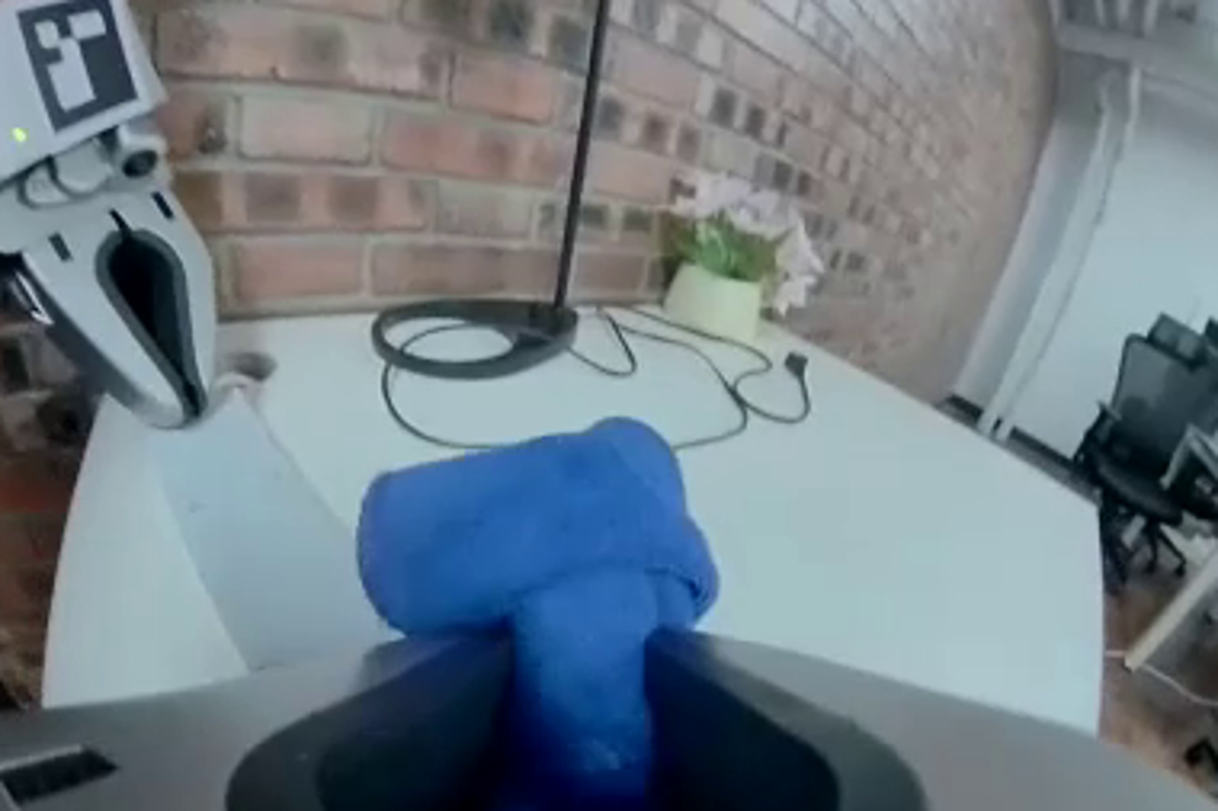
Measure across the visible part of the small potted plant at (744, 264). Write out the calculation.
True size ≈ 19.6 cm
Opposite edges: (668, 236), (810, 288)
Apparent size = √((810 − 668)² + (288 − 236)²) = 151 px
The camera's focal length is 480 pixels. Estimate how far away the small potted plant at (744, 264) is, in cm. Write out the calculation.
Distance from the camera = focal length × true size / apparent size = 480 × 19.6 / 151 = 62.3 cm
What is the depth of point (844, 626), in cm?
22.1
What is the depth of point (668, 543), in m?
0.103
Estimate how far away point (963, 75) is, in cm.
104.7
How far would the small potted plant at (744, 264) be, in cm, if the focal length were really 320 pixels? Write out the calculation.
Distance from the camera = focal length × true size / apparent size = 320 × 19.6 / 151 = 41.5 cm
